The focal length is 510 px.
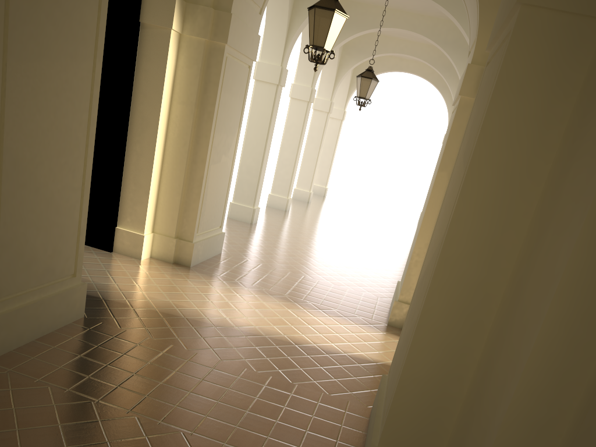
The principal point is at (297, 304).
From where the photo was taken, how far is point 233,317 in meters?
7.08

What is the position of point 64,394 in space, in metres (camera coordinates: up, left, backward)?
(-0.78, 2.04, -4.46)

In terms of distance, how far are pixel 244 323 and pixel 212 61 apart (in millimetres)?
4162

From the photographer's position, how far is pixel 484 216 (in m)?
3.38

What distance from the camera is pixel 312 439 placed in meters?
4.68

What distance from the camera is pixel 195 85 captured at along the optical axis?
7937 millimetres

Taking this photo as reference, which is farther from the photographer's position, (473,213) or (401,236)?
(401,236)

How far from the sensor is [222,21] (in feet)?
25.1

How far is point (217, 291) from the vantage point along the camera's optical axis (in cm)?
797

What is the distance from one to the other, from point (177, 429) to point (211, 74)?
5878mm

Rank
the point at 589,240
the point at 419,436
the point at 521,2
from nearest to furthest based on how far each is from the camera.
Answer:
the point at 589,240, the point at 521,2, the point at 419,436

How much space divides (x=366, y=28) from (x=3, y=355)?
48.1 ft

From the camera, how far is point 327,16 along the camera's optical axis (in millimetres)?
5779

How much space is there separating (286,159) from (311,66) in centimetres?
294

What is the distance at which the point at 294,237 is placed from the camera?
44.2ft

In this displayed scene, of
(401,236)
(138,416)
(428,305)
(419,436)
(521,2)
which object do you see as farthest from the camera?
(401,236)

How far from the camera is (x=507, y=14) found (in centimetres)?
329

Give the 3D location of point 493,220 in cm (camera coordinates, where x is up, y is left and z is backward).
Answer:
(56, -129, -338)

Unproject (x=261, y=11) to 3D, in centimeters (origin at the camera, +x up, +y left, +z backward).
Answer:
(502, 63, -874)

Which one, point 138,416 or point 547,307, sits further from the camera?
point 138,416

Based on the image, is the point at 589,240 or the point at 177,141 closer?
the point at 589,240

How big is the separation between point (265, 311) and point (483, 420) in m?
4.85

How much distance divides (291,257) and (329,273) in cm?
107
